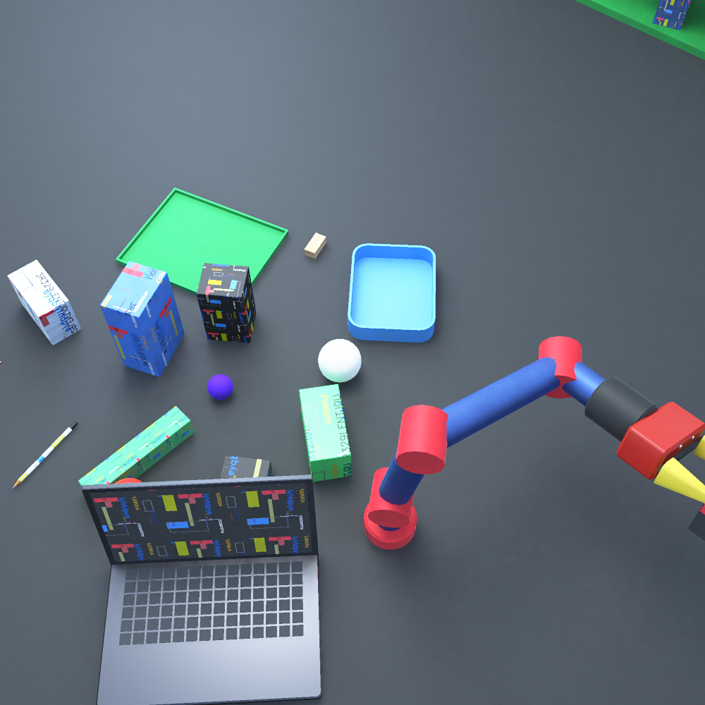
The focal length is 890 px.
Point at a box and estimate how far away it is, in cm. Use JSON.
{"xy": [44, 302], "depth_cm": 152.1}
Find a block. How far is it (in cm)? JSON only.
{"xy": [315, 245], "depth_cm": 167.6}
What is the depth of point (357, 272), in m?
1.658
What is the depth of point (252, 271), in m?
1.661
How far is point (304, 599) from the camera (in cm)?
130.6
